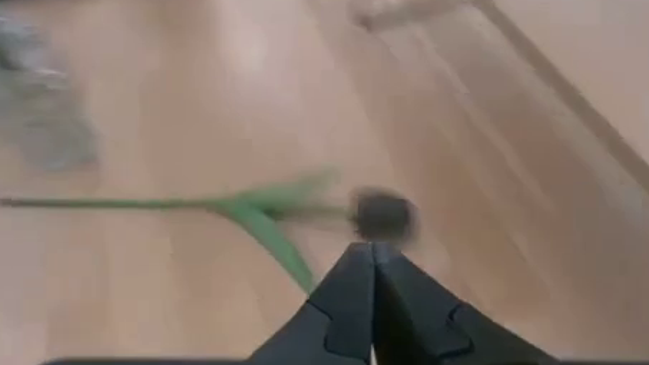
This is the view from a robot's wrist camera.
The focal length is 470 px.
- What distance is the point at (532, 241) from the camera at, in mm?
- Depth: 337 mm.
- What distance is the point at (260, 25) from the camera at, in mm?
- Depth: 479 mm.
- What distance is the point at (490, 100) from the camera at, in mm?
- Depth: 412 mm.
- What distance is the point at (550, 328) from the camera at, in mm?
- Depth: 302 mm.
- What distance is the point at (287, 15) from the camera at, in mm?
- Depth: 488 mm.
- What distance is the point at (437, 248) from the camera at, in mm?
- Depth: 337 mm.
